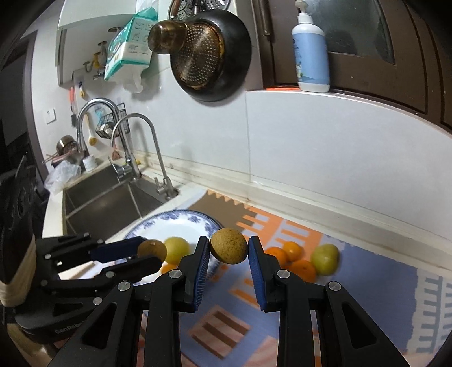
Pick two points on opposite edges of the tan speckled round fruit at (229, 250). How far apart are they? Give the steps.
Actual size ≈ 2.6 cm
Opposite edges: (229, 227), (229, 264)
Apparent size = 264 - 227 = 37 px
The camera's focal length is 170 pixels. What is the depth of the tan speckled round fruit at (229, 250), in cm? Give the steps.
Distance from the camera = focal length · actual size / apparent size = 170 · 2.6 / 37 = 11.9 cm
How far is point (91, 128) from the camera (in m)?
0.806
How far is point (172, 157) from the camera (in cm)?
57.0
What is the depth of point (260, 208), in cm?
38.8
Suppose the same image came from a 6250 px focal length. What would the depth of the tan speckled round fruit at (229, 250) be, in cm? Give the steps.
Distance from the camera = focal length · actual size / apparent size = 6250 · 2.6 / 37 = 439.2 cm
